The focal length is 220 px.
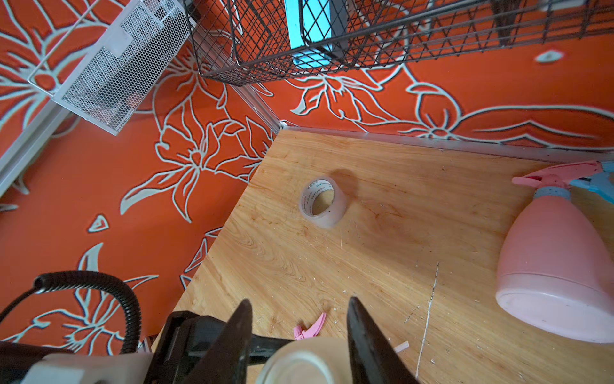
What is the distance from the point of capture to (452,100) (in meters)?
0.34

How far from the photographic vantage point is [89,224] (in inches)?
19.19

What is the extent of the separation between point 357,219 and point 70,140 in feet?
1.98

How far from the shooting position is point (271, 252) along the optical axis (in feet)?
1.67

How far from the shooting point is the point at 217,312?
518mm

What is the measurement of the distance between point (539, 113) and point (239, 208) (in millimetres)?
649

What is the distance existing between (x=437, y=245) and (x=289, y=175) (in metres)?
0.38

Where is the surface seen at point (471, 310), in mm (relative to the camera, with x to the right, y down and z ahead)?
(221, 148, 277)

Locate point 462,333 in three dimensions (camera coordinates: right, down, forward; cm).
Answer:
(20.5, 17.2, 27.2)

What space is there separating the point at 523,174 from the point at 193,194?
71.6 centimetres

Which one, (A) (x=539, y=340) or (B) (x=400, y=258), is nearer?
(A) (x=539, y=340)

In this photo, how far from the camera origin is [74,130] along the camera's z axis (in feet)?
1.45

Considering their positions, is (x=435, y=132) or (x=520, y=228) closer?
(x=520, y=228)

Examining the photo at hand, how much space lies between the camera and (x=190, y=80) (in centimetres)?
56.4

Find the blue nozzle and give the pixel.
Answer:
(600,186)

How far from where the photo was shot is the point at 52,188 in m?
0.44

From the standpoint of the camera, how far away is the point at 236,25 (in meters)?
0.45

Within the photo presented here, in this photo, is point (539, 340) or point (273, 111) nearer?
point (539, 340)
